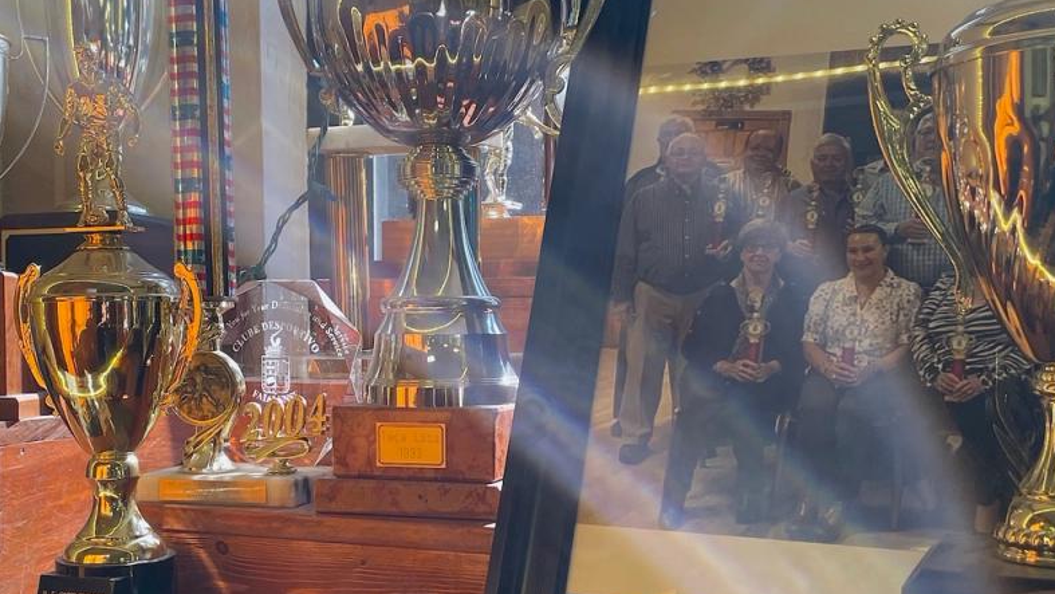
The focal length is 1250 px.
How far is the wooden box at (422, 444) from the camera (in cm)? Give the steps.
Endpoints: (332, 444), (508, 444)
Actual span ≈ 12.5 cm
Span in the image = 508 - 332 = 176 px
Depth = focal length · actual span / span in the image = 1250 · 12.5 / 176 = 88.8 cm
